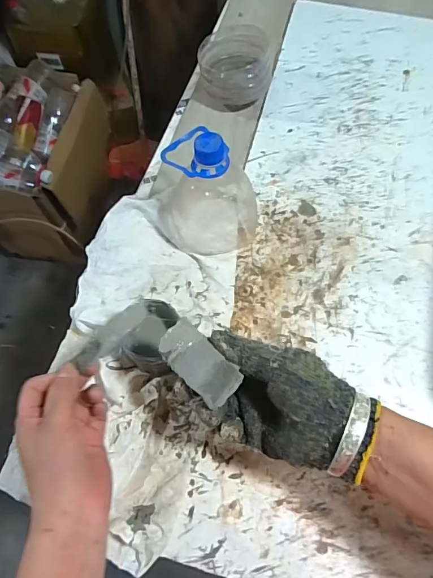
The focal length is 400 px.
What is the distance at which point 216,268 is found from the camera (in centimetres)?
47.3

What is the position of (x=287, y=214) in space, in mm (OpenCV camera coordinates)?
(91, -96, 518)

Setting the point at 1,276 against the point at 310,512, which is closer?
the point at 310,512

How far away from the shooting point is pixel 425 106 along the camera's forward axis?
1.954ft

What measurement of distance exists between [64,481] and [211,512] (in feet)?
0.531

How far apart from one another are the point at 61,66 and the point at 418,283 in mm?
1280

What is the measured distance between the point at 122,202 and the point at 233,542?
0.400m

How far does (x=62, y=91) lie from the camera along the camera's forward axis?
119.6cm

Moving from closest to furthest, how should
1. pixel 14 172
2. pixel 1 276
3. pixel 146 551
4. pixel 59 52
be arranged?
1. pixel 146 551
2. pixel 14 172
3. pixel 59 52
4. pixel 1 276

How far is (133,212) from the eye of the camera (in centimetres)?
51.7

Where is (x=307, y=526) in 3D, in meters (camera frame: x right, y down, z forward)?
(0.084, 0.220, 0.375)

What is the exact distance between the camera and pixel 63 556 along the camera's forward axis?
0.266 metres

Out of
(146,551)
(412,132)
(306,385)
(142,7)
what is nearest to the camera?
(306,385)

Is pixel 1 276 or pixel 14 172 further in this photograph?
pixel 1 276

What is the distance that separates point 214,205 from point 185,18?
1.175 m

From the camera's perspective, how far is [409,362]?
437 mm

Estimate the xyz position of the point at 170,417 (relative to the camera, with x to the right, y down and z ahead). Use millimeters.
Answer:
(-48, 132, 416)

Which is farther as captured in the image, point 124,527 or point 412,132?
point 412,132

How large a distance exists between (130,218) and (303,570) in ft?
1.371

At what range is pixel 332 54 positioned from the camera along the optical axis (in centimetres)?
63.9

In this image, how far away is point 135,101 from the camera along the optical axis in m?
1.438

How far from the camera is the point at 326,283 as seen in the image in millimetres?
478

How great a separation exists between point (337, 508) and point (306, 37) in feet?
2.194
